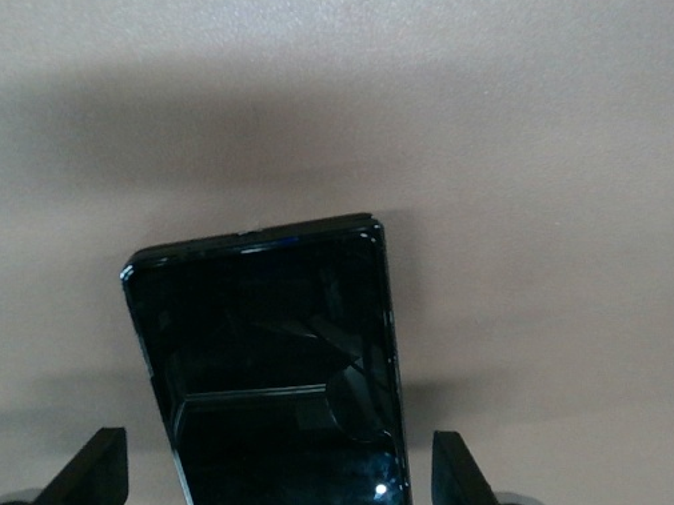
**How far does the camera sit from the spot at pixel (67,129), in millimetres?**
125

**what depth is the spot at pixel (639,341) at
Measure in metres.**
0.171

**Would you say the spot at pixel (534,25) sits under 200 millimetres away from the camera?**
yes

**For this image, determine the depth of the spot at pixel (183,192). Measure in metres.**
0.135

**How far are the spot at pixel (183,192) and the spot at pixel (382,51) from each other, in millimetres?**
62

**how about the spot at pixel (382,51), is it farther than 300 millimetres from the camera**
no

